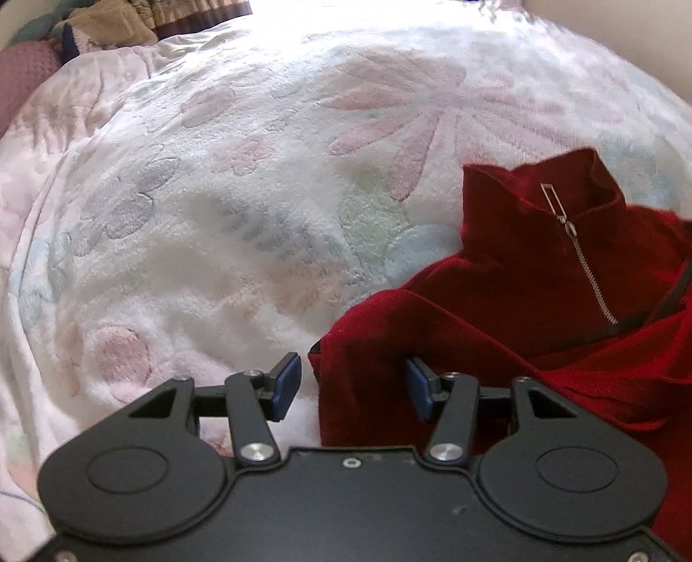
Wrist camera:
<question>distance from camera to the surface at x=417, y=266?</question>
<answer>22.7 cm</answer>
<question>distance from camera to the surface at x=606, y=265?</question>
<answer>19.7 cm</answer>
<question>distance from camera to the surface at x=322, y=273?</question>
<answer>22.7 cm</answer>
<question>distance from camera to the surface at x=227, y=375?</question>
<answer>18.7 cm</answer>
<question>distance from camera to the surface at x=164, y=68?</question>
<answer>70.6 cm</answer>
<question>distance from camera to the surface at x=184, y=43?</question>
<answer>83.6 cm</answer>
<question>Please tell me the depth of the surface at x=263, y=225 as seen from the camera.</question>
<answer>25.1 cm</answer>
